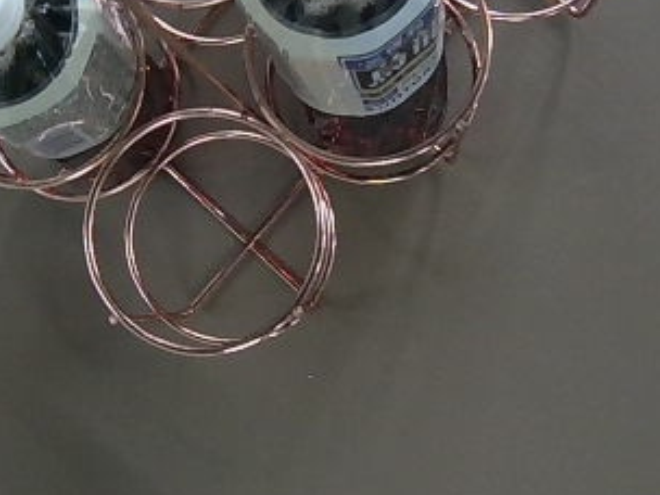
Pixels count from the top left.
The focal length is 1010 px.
Depth check: which is nearer the camera, the point at (389, 92) or the point at (66, 222)? Return JSON.
Answer: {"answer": "point at (389, 92)"}
Depth check: which is nearer the camera, the point at (300, 27) or the point at (582, 265)? Return JSON.
Answer: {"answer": "point at (300, 27)"}
Now find how far the point at (389, 92) is from the point at (300, 27). I need it in cm. Return JSON.
Answer: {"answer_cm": 5.4}
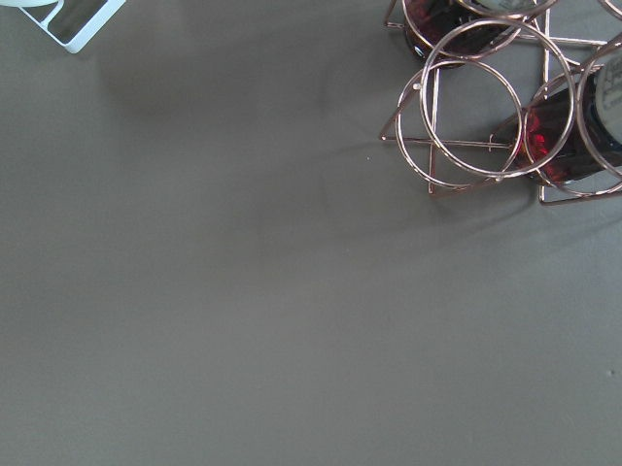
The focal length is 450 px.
Now find how far the point at (541, 325) is from the point at (107, 300). I need it in cm. Return JSON.
Answer: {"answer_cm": 34.1}
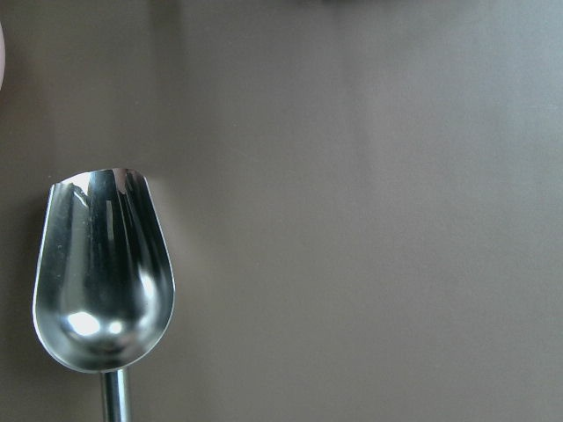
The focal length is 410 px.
Now find how far the point at (484, 272) is from the point at (88, 288). I need it in cm. Return JSON.
Answer: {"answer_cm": 31.9}
